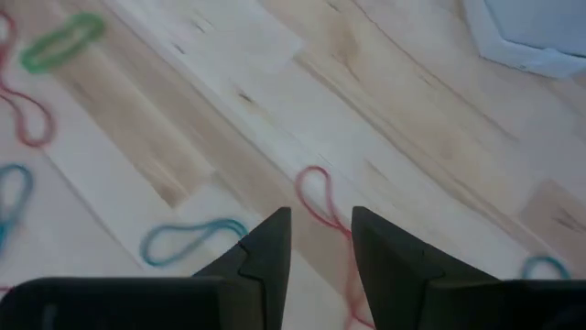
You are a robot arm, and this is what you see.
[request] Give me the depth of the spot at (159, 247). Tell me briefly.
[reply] Roughly 21.8 centimetres from the viewpoint.
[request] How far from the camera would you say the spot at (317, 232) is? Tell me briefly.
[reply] 21.9 centimetres from the camera.
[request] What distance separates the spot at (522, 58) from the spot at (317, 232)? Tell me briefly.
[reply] Approximately 21.5 centimetres.
